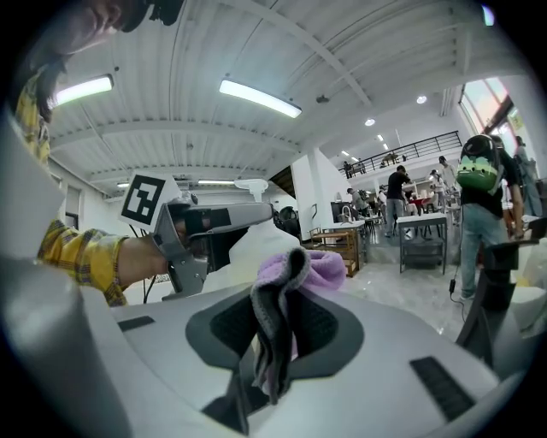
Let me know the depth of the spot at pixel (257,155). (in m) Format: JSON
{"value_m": 3.10}
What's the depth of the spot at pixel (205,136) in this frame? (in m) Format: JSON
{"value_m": 2.11}
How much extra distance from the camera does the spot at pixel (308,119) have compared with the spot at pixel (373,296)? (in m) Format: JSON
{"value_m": 0.98}
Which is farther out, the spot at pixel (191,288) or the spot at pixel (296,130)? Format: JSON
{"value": "spot at pixel (296,130)"}
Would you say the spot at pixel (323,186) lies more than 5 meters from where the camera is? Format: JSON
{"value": false}
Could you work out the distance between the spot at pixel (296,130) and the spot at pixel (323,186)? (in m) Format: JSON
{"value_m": 1.36}
